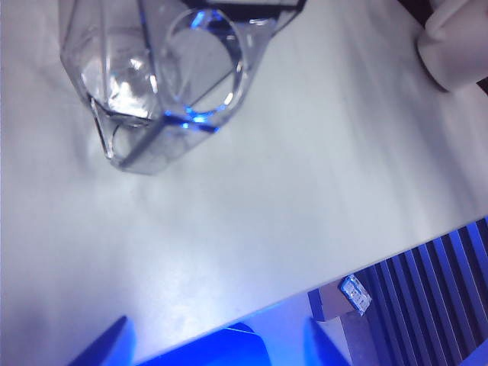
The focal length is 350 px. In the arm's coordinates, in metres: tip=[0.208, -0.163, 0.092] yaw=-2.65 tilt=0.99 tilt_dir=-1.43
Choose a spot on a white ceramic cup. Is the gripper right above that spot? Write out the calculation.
White ceramic cup: at (453, 43)
Where the gripper would land: (148, 323)
Error right in the image ~ 0.226 m
Error up in the image ~ 0.238 m
Image right, in the arm's axes = (cos(yaw), sin(yaw)) = (cos(-2.65), sin(-2.65)) = (-0.882, -0.472)
Image up, in the arm's axes = (-sin(yaw), cos(yaw)) = (0.472, -0.882)
Move = error right * image right + error up * image up = 0.226 * (-0.882, -0.472) + 0.238 * (0.472, -0.882) = (-0.087, -0.317) m
New position = tip + move = (0.208, -0.163) + (-0.087, -0.317) = (0.121, -0.480) m
Distance to move = sqrt((-0.087)**2 + (-0.317)**2) = 0.329 m
Lined up (within 0.02 m)? 0.329 >= 0.02, so no
